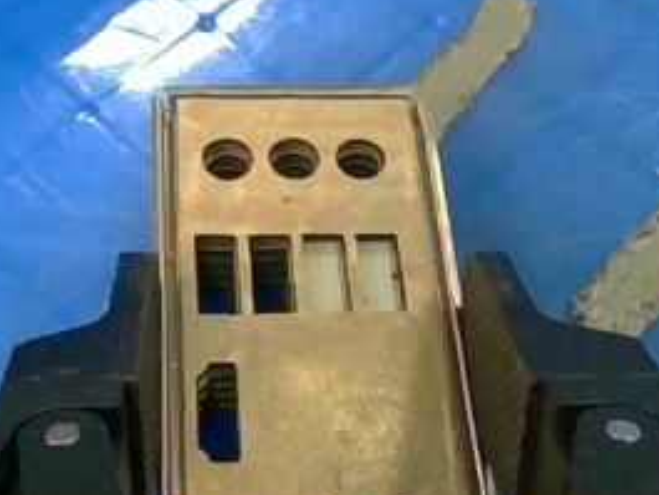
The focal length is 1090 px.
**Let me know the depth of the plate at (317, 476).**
The range from the camera to the plate at (317, 476) is 149 mm.

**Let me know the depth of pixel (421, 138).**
The range from the camera to pixel (421, 138) is 181 mm.

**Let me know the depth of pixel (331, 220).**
The range from the camera to pixel (331, 220) is 172 mm.

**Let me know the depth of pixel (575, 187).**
The range from the camera to pixel (575, 187) is 188 mm.

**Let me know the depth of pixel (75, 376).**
The range from the camera to pixel (75, 376) is 127 mm.

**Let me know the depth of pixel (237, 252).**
The range from the camera to pixel (237, 252) is 170 mm.

